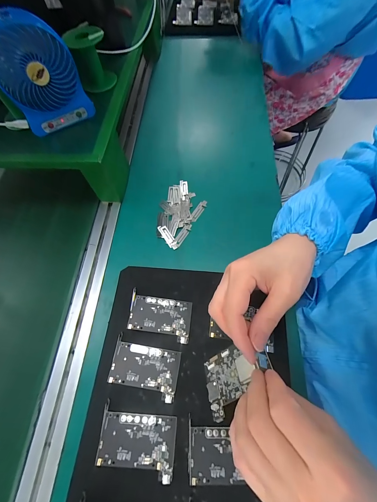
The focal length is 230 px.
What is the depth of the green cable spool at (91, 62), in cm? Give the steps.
Opposite edges: (79, 25), (106, 91)
Actual size ≈ 12.6 cm
Apparent size = √((106 − 79)² + (91 − 25)²) = 71 px
Depth = focal length × actual size ÷ apparent size = 230 × 12.6 ÷ 71 = 40.8 cm
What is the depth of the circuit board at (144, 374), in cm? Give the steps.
Opposite edges: (111, 362), (177, 379)
Actual size ≈ 8.8 cm
Apparent size = √((177 − 111)² + (379 − 362)²) = 68 px
Depth = focal length × actual size ÷ apparent size = 230 × 8.8 ÷ 68 = 29.8 cm
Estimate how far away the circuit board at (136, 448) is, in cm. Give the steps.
Opposite edges: (100, 434), (174, 452)
Actual size ≈ 8.8 cm
Apparent size = √((174 − 100)² + (452 − 434)²) = 76 px
Depth = focal length × actual size ÷ apparent size = 230 × 8.8 ÷ 76 = 26.6 cm
